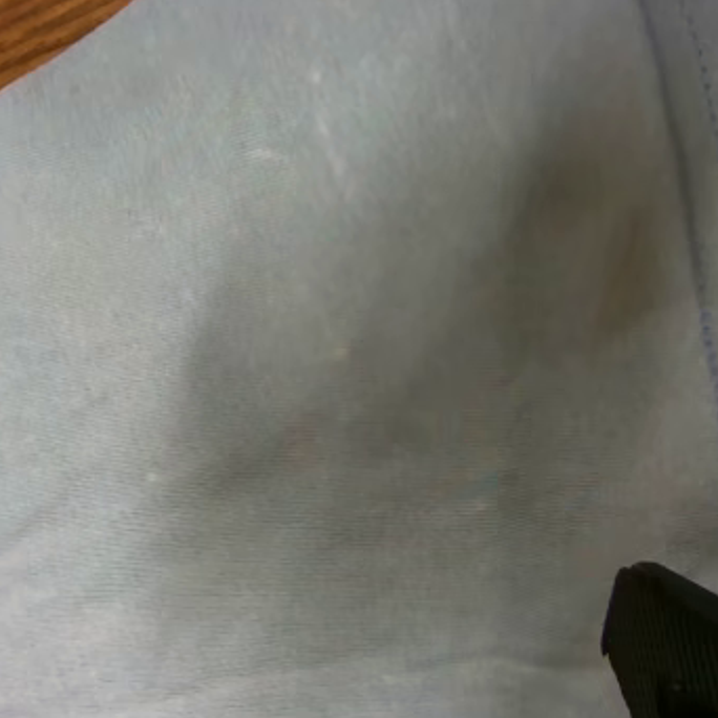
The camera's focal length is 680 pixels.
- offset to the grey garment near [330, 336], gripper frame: 0.3 inches to the right, 0.5 inches up, 2.5 inches forward
